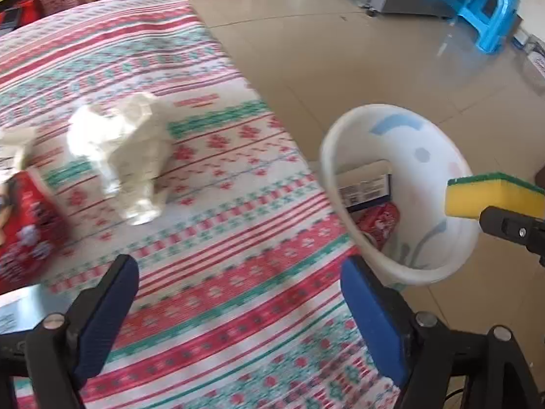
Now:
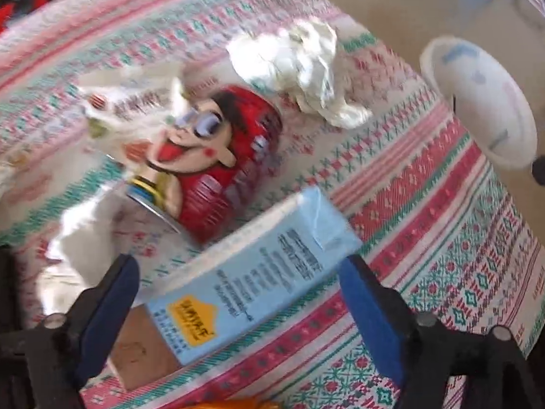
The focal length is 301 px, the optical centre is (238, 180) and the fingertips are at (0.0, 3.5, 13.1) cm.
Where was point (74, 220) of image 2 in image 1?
out of view
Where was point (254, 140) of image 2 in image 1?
[22, 228]
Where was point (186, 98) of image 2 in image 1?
[22, 169]
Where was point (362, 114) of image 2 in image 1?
[151, 211]
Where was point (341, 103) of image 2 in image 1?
[139, 196]
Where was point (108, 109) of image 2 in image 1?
out of view
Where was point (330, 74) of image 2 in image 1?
[111, 167]
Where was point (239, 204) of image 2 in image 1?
[10, 277]
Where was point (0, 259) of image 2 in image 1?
out of view
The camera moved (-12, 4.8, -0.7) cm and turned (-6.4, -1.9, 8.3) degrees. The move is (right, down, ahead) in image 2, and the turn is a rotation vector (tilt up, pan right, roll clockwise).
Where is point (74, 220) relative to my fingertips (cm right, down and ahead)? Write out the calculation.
In image 1: out of view, so can't triangulate
Estimated depth ≈ 13.9 cm
Right of the camera ≈ -8.5 cm
Down from the camera ≈ 2.0 cm
From the fingertips = (right, down, depth) − fingertips = (-8.5, 2.0, 13.9) − (0.0, 3.5, 13.1) = (-8.5, -1.5, 0.8) cm
Between the fingers? no
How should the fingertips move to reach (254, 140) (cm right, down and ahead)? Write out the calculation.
In image 1: (22, 228)
Lens distortion: too large to triangulate
Estimated depth ≈ 14.9 cm
Right of the camera = (x − centre x) × depth ÷ focal length = (254 − 238) × 14.9 ÷ 301 = 0.8 cm
Down from the camera = (y − centre y) × depth ÷ focal length = (140 − 180) × 14.9 ÷ 301 = -2.0 cm
From the fingertips = (right, down, depth) − fingertips = (0.8, -2.0, 14.9) − (0.0, 3.5, 13.1) = (0.8, -5.5, 1.8) cm
Between the fingers? no
